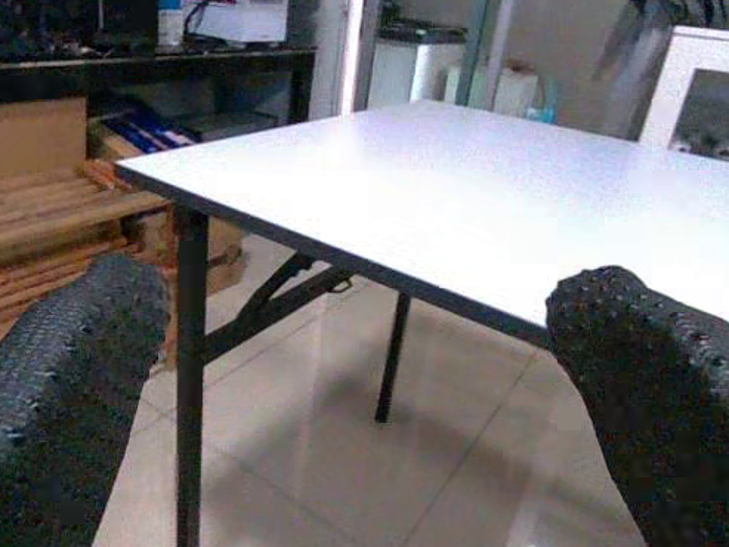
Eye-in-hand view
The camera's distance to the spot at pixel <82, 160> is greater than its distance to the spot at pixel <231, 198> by 28 inches.
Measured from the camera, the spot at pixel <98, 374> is 3 inches away.
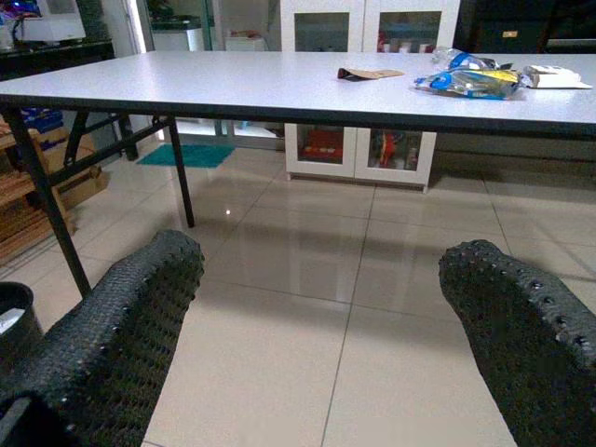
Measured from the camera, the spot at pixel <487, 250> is 3 inches away.
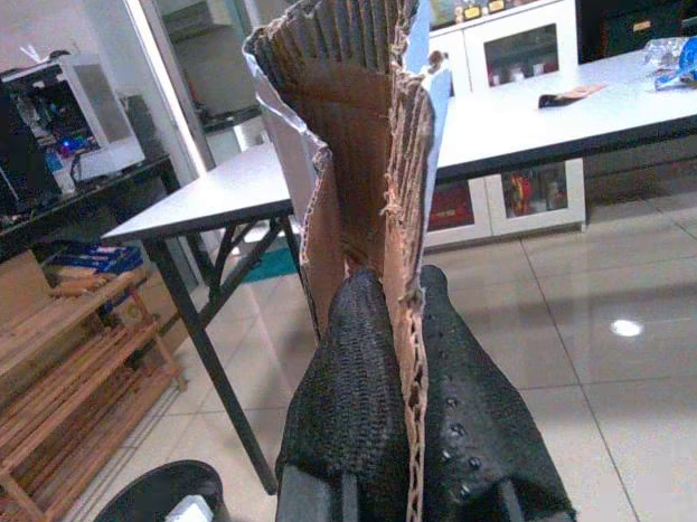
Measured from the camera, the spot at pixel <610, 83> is 31 inches away.
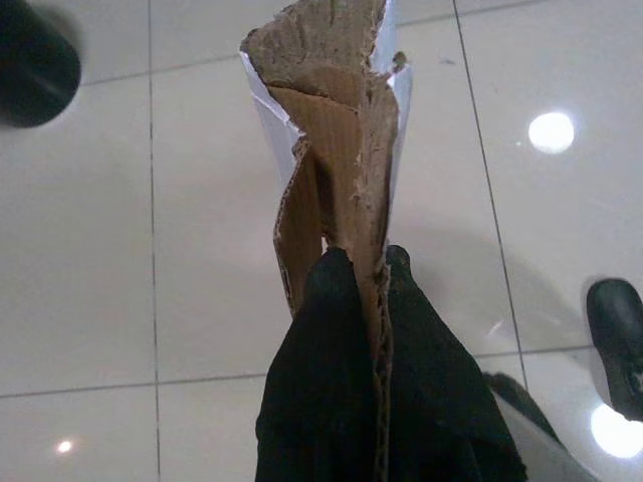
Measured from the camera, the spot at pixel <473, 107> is 24 inches away.
